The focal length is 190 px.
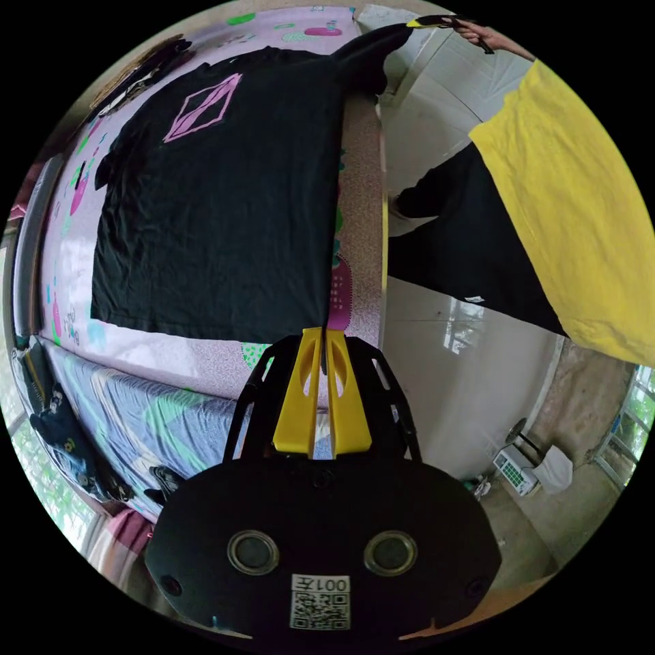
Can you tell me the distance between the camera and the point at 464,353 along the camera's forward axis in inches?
46.91

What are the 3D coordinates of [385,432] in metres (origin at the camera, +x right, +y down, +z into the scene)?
(0.020, 0.038, 0.065)

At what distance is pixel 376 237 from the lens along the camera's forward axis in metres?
0.257

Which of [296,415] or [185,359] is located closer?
[296,415]

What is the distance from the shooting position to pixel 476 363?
47.86 inches

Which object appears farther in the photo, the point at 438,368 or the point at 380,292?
the point at 438,368

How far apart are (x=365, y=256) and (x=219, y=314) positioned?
24.5 centimetres

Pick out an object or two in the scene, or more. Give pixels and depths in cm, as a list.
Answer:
- black t-shirt (218, 218): 23.4 cm

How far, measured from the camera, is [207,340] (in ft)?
0.969

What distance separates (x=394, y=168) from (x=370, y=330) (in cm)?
93.4

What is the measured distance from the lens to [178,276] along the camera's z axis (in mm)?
257

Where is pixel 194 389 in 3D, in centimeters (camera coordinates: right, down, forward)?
(-27.7, 11.5, 32.0)

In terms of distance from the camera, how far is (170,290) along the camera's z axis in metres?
0.262

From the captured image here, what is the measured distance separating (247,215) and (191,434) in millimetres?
414

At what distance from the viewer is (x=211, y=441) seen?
0.968 ft

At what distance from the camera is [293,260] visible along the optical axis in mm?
254

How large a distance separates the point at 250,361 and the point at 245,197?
10.40 inches
